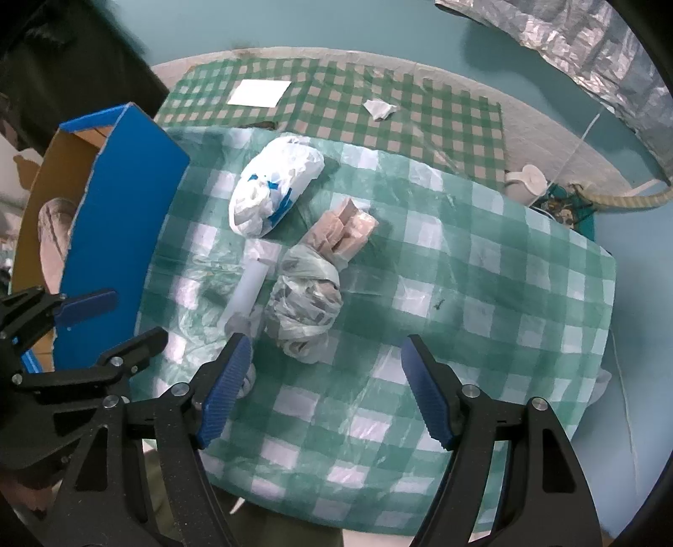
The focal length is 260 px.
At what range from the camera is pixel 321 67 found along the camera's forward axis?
606 millimetres

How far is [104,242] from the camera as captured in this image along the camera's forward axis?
0.165 m

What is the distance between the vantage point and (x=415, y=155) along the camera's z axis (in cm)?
57.3

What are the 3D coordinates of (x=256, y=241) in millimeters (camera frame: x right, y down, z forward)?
(-63, -27, 228)

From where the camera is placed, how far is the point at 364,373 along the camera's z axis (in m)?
0.205

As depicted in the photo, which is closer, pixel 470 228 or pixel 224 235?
pixel 470 228

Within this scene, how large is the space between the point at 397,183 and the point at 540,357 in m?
0.229

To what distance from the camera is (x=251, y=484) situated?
0.197 m

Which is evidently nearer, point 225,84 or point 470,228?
point 470,228

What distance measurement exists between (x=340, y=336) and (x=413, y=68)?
2.568 ft

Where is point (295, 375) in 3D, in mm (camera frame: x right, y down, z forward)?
(-27, 89, 210)

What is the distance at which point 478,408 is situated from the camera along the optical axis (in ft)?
0.209

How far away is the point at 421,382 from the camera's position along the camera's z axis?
3.56 inches

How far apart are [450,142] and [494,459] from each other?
0.685 meters

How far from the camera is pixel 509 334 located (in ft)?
0.634

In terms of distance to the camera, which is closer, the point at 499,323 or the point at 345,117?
the point at 499,323

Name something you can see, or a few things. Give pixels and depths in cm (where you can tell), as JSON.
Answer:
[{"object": "white cup", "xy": [525, 181], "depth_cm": 63.5}, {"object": "silver tarp", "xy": [589, 46]}, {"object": "white tube", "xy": [247, 290], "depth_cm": 21.1}, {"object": "crumpled tissue", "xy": [378, 109], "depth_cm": 58.2}, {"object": "white paper sheet", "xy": [258, 92], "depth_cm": 64.9}]

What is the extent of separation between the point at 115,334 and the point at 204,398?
0.223 meters
